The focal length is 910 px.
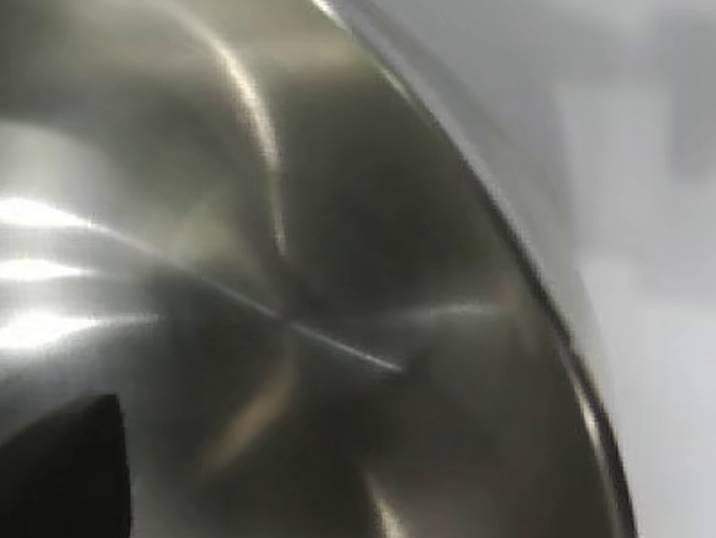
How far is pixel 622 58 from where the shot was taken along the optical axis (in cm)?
18.9

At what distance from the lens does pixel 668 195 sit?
19.2 cm

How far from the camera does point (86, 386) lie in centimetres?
23.5

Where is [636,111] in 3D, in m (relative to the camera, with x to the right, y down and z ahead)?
(0.059, -0.033, 0.190)

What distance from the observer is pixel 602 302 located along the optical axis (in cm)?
20.3

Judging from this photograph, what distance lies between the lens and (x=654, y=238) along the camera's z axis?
0.640 feet

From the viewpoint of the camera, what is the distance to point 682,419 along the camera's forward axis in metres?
0.202

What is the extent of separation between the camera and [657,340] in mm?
200

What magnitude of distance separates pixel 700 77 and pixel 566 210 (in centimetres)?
4.0

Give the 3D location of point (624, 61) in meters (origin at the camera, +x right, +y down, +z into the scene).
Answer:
(0.056, -0.044, 0.189)

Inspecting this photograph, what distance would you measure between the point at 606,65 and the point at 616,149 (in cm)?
1.8

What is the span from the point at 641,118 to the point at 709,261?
0.034m

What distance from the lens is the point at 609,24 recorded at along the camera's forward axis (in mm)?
188

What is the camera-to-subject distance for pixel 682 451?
8.03 inches

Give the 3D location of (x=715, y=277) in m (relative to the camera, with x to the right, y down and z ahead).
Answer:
(0.076, 0.002, 0.192)

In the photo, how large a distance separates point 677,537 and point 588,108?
0.329 feet
